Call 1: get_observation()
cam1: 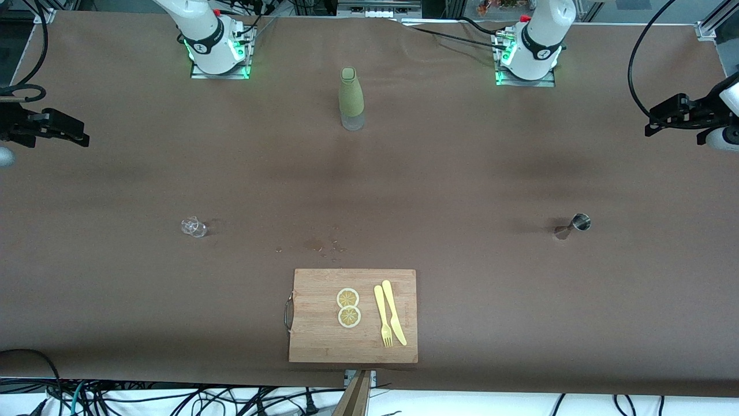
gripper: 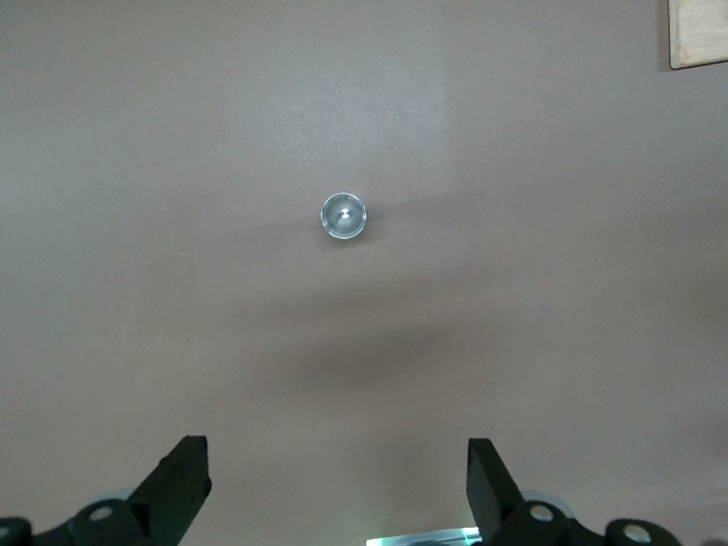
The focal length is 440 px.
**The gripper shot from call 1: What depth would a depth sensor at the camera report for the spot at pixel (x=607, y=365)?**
about 62.2 cm

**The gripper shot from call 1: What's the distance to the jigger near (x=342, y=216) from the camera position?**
about 55.9 cm

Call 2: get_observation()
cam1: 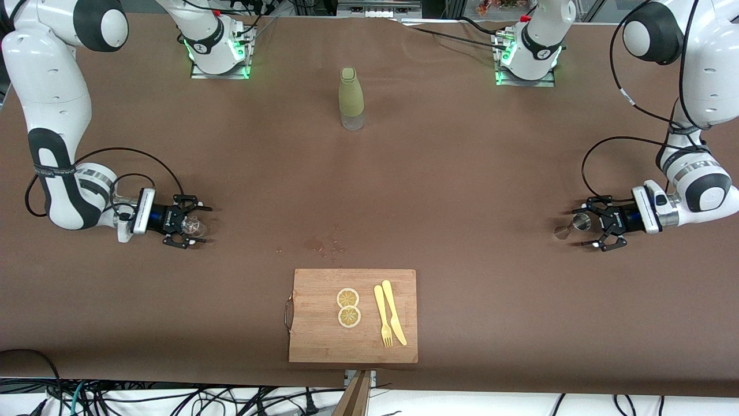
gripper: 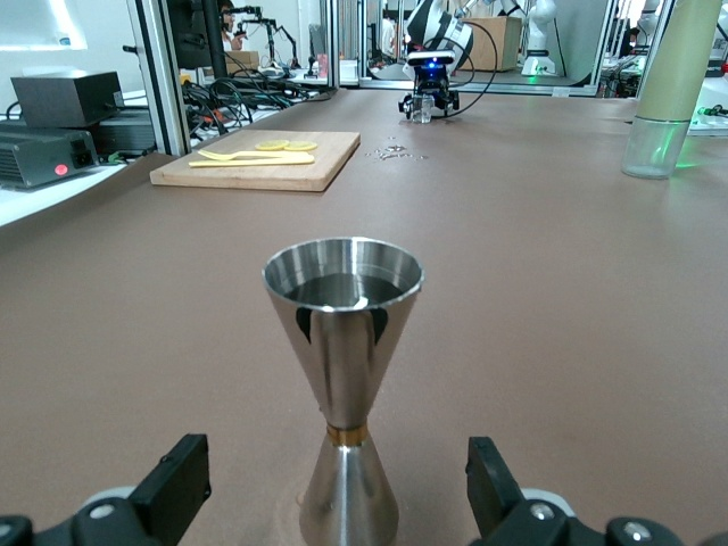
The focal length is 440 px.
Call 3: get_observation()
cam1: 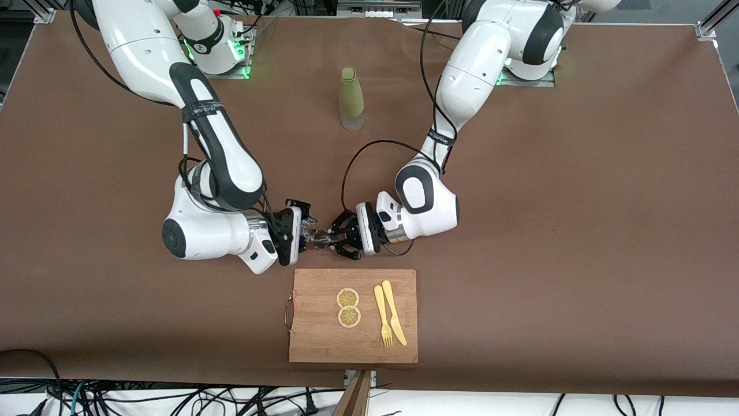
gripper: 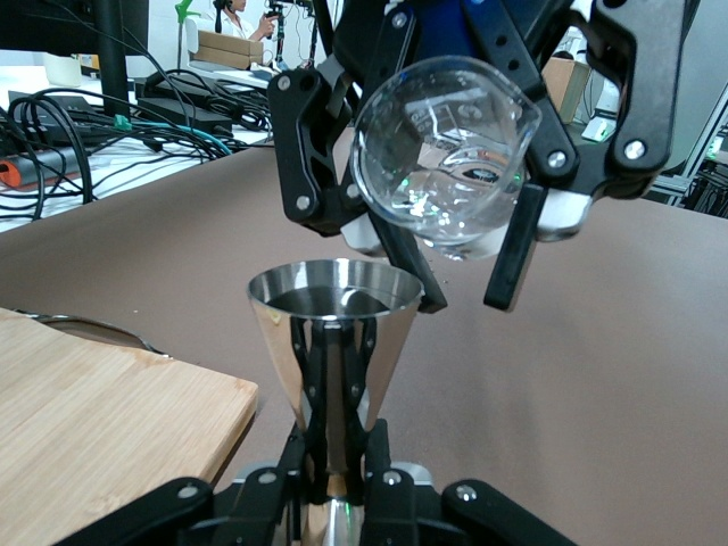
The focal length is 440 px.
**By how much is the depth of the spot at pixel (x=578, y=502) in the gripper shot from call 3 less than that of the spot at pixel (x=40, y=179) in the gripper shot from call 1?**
30.2 cm

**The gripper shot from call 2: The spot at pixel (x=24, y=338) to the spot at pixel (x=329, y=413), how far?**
about 25.4 cm

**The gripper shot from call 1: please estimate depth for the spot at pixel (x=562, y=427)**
about 64.0 cm

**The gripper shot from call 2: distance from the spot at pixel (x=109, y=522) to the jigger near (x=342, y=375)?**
about 6.5 cm

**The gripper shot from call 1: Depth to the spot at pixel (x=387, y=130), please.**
about 54.8 cm

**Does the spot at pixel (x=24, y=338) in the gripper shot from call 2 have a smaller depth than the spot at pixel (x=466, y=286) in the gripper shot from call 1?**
yes

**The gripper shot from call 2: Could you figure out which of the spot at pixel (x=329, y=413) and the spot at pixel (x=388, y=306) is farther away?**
the spot at pixel (x=329, y=413)

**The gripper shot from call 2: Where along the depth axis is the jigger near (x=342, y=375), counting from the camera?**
about 12.7 cm

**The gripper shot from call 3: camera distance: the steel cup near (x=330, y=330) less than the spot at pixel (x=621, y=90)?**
yes

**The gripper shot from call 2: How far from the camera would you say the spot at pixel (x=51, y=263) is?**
about 38.2 cm

